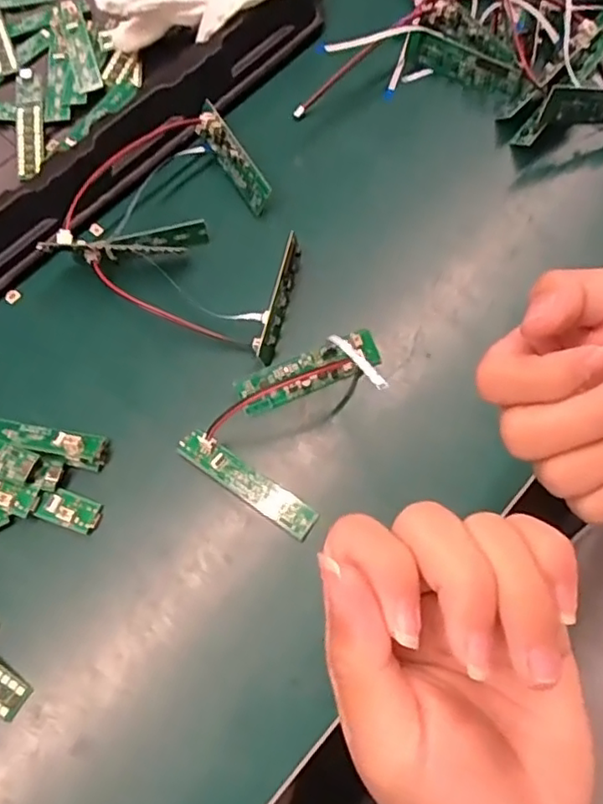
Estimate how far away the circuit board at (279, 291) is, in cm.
36.5
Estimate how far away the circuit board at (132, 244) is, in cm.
37.4
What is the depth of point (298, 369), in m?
0.351
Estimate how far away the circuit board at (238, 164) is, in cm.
39.7
